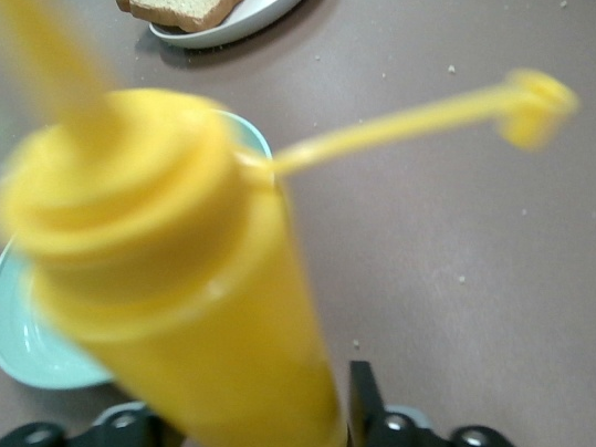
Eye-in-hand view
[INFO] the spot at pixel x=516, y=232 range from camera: 196 mm
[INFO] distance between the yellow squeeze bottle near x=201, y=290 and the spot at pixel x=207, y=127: 27 mm
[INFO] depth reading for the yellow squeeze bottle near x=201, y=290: 70 mm
